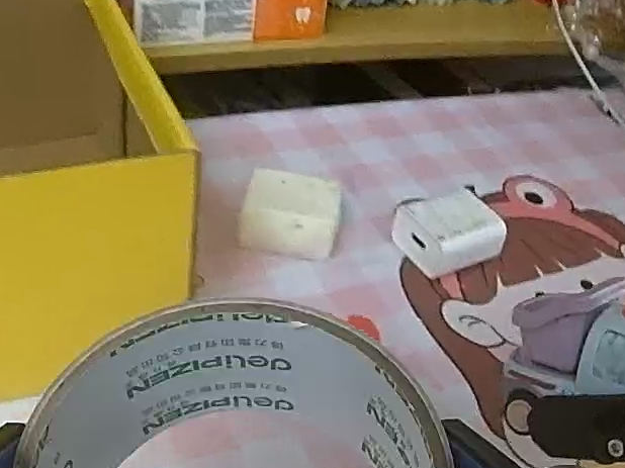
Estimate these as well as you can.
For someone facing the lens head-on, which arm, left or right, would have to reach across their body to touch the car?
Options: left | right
right
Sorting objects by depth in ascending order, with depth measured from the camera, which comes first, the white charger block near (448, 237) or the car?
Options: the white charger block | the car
the car
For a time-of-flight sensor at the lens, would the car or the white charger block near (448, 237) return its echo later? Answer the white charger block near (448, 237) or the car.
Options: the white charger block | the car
the white charger block
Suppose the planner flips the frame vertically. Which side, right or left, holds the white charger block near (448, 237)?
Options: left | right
right
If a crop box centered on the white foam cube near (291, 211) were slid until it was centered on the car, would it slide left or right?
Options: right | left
right
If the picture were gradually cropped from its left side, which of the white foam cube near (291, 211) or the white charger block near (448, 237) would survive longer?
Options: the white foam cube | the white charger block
the white charger block
